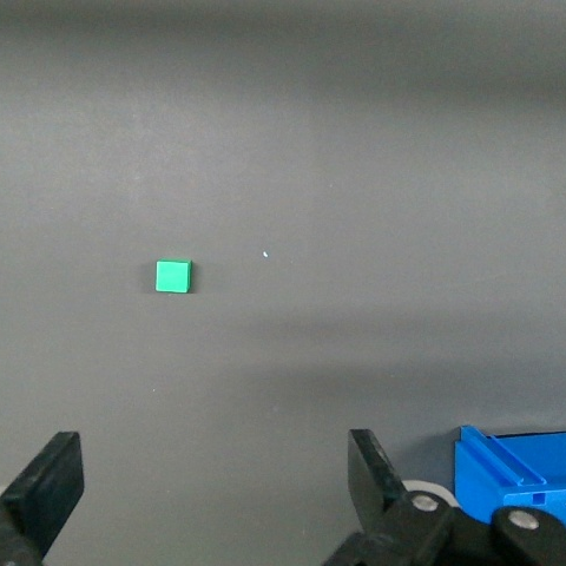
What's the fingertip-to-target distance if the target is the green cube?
Roughly 15.7 inches
